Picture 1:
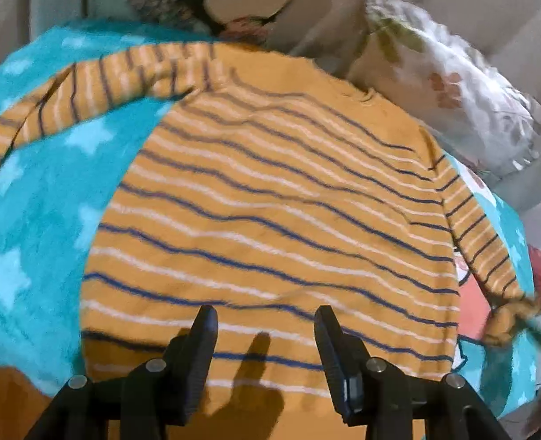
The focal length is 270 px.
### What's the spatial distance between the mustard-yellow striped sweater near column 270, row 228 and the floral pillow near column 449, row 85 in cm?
40.7

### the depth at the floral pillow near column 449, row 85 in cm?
35.5

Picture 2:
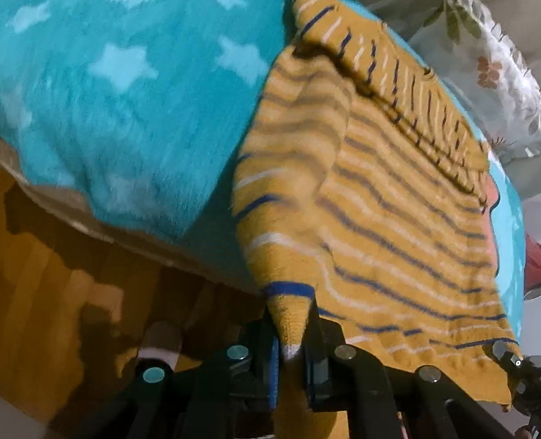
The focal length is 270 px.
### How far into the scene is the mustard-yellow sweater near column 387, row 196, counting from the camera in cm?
22.9

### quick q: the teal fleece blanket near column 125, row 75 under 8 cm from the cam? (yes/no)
No.

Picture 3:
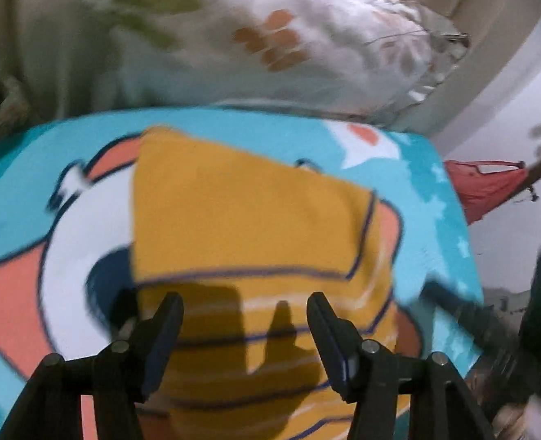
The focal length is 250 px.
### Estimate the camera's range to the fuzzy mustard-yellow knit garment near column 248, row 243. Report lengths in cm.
17.8

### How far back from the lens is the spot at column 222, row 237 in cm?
17.4

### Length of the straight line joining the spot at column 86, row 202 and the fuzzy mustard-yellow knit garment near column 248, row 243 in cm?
15.7

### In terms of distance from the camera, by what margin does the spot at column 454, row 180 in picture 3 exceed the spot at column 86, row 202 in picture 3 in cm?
35.5

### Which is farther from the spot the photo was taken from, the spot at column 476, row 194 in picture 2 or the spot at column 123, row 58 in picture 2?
spot at column 476, row 194 in picture 2

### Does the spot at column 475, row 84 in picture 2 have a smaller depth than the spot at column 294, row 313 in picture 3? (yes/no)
No.

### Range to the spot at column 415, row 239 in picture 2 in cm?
23.3

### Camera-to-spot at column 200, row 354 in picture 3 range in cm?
13.1

